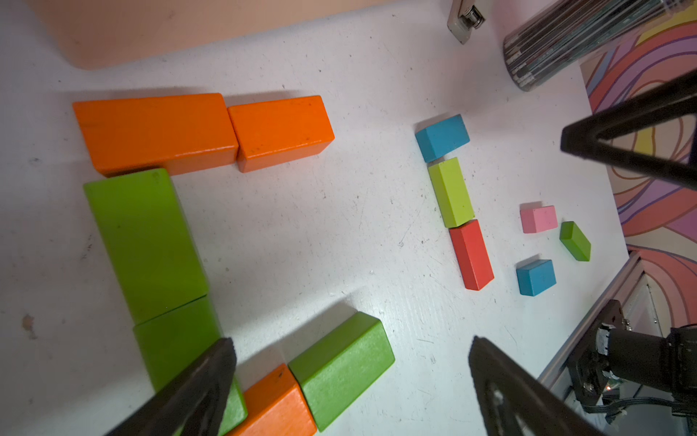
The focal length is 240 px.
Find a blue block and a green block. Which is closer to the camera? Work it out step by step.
Blue block: at (441, 137), depth ≈ 23.1 cm
Green block: at (349, 358), depth ≈ 14.6 cm
Comparison: 14.6 < 23.1
Answer: green block
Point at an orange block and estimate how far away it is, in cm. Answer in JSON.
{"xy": [175, 133], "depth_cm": 11.6}
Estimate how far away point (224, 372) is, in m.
0.089
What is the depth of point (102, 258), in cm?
11.9
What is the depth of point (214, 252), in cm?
14.2
